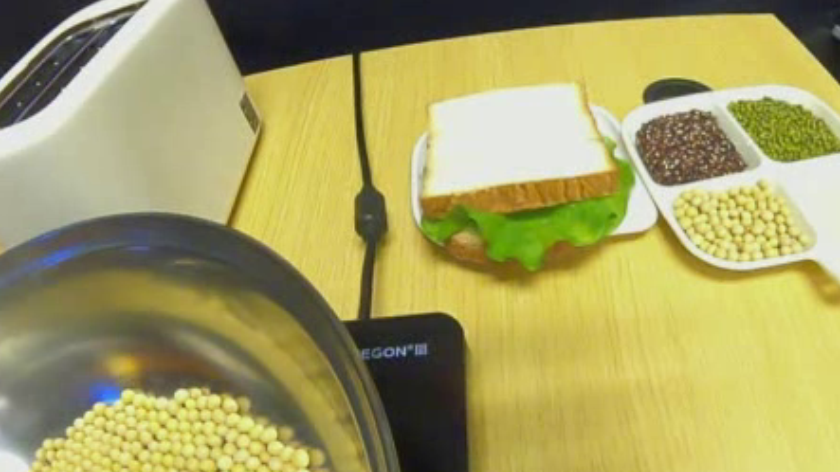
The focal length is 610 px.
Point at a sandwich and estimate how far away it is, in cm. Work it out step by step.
Position in the image: (522, 192)
Endpoints: (421, 177), (632, 177)
Size in the image = 632 - 421 = 211 px
Actual size ≈ 11.6 cm
Distance = focal length * actual size / size in the image = 610 * 11.6 / 211 = 33.5 cm
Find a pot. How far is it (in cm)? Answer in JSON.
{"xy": [143, 302], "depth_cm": 22.7}
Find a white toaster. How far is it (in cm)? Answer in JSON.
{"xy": [109, 131], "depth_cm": 27.8}
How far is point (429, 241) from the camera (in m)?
0.372
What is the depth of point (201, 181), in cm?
38.0
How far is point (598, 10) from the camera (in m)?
0.701
